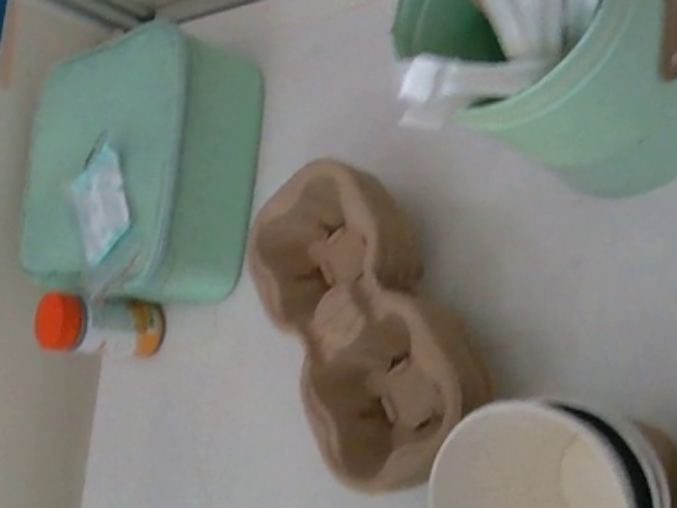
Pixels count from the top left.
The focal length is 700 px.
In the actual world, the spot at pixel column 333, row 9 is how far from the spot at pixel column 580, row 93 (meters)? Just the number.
0.347
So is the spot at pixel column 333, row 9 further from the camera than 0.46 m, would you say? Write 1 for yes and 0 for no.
1
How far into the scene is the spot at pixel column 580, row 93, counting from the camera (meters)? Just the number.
0.290
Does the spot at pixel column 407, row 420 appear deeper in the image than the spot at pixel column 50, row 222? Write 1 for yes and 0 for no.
0
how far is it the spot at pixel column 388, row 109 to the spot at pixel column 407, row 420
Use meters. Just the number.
0.236
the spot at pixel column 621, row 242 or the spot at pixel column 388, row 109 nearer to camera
spot at pixel column 621, row 242
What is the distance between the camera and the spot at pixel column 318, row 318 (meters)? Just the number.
0.438
